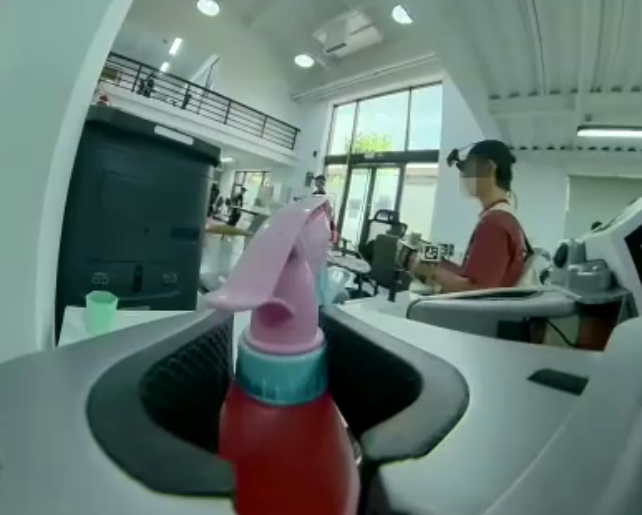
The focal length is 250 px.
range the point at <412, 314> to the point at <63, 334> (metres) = 0.64
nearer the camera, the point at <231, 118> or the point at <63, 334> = point at <63, 334>
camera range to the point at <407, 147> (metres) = 5.34
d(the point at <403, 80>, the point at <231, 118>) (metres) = 4.30
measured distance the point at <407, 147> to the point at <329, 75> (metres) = 2.83
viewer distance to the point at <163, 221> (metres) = 0.68
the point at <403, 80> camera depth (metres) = 4.76
